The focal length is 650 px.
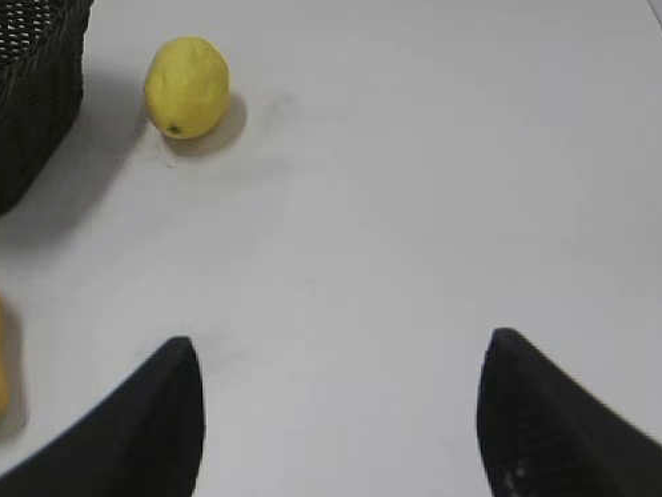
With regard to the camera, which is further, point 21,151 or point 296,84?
point 296,84

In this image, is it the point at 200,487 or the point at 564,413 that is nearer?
the point at 564,413

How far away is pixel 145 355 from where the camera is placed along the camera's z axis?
1.216ft

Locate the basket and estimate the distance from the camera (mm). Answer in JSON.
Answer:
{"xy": [1, 143], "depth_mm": 398}

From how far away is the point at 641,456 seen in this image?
0.078 m

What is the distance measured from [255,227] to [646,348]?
244 mm

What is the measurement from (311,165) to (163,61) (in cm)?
11.9

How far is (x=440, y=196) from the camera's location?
0.436 metres

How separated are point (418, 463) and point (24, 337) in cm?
23.2

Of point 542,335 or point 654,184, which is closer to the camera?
point 542,335

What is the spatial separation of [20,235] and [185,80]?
14.5 centimetres

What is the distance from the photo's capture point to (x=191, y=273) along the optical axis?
1.325 feet

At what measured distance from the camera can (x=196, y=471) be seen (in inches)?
4.54

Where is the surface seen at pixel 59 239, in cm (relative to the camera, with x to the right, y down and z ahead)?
(-17.3, -0.6, 42.4)

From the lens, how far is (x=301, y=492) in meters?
0.320

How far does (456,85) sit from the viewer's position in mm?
506

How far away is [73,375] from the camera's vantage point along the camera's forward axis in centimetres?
36.5

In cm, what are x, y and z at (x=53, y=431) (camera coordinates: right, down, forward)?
(-14.3, 9.4, 34.5)
